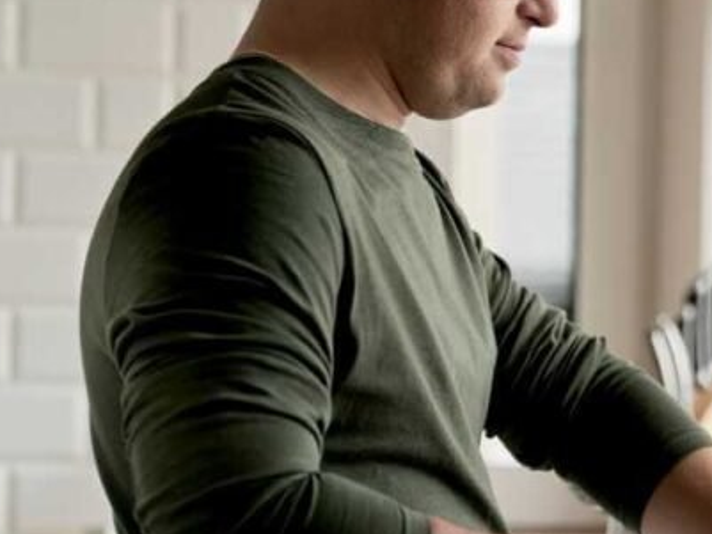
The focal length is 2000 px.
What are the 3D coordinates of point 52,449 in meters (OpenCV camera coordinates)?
(-0.40, 0.24, 2.72)

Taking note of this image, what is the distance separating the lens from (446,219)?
128 centimetres

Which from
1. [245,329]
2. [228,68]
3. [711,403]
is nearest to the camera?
[245,329]

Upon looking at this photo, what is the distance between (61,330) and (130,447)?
5.85 feet

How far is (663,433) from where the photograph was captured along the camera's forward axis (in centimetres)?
132

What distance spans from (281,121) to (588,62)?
1.76 metres

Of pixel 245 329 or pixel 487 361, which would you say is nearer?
pixel 245 329

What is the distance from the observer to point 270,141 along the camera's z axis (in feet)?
3.39

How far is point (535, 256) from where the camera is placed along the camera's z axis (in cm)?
280

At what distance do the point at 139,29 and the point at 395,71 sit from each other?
159 cm

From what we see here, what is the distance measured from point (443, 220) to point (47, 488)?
1552 mm

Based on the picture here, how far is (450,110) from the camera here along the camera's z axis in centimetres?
123

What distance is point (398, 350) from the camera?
1100 mm

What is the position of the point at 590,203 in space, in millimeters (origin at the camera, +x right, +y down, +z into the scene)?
(324, -89, 2760)

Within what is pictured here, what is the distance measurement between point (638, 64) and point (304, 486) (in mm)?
1928

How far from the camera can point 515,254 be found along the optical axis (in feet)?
9.17

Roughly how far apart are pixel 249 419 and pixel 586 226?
1.88 meters

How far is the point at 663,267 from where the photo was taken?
2.71m

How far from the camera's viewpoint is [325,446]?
108 centimetres

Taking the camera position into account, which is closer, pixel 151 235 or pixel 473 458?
pixel 151 235

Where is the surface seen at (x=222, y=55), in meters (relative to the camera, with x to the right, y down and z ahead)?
(-0.18, -0.29, 2.77)

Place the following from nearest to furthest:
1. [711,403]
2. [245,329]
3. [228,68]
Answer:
[245,329] < [228,68] < [711,403]

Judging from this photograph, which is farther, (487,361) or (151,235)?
(487,361)
